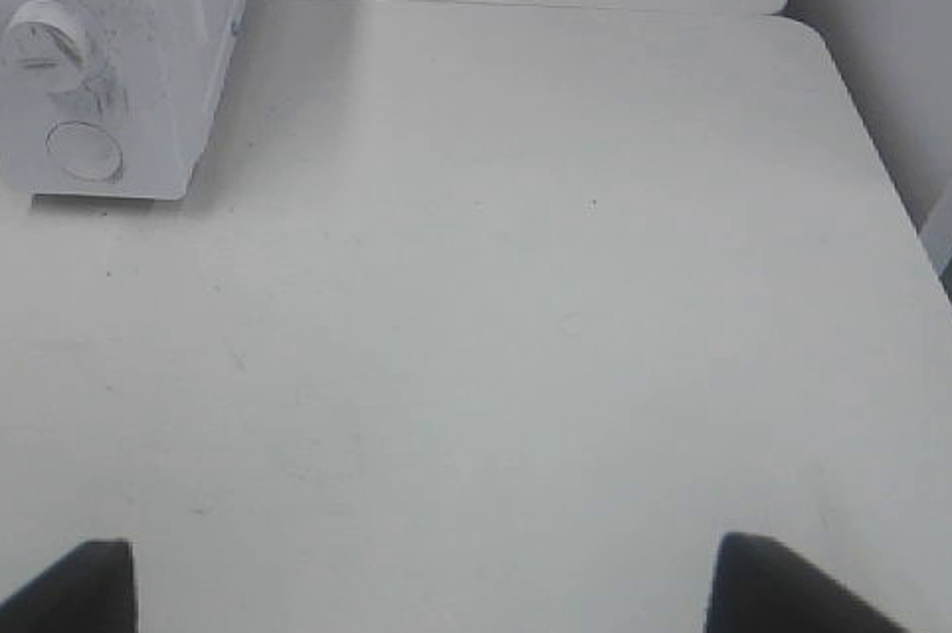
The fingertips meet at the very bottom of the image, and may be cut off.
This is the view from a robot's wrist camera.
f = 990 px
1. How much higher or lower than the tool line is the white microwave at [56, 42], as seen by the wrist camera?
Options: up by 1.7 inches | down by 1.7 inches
up by 1.7 inches
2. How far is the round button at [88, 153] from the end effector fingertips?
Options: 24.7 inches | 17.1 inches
17.1 inches
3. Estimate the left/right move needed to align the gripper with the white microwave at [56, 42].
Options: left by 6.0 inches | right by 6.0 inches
left by 6.0 inches
